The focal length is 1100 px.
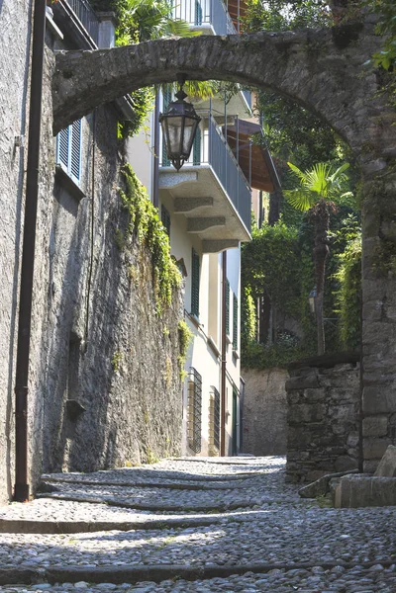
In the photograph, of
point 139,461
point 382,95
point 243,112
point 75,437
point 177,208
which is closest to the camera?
point 382,95

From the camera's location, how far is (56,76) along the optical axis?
1123cm

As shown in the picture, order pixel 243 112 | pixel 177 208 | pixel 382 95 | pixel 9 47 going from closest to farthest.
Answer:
pixel 9 47 < pixel 382 95 < pixel 177 208 < pixel 243 112

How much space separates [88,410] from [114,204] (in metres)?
3.03

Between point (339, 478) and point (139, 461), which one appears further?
point (139, 461)

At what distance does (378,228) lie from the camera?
10.1m

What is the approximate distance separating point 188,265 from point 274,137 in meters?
6.73

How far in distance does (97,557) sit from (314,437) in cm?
575

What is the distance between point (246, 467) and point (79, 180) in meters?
5.70

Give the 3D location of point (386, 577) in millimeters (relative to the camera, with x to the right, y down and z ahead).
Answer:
(783, 1169, 4578)

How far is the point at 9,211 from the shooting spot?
869cm

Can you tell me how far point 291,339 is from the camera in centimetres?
3531

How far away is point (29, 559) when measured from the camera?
18.4 feet

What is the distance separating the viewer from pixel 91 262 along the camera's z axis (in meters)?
13.3

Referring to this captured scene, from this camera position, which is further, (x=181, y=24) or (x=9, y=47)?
(x=181, y=24)

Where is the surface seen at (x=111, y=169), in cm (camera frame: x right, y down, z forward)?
(-113, -166, 1443)

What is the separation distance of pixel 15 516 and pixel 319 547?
103 inches

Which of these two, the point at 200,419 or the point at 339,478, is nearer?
the point at 339,478

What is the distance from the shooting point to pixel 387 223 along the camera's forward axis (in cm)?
1012

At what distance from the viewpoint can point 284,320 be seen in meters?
37.5

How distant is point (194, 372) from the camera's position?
22656 mm

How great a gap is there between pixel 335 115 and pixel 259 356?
2396 cm

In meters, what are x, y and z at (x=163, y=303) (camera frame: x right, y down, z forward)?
(-0.56, 0.12, 18.09)
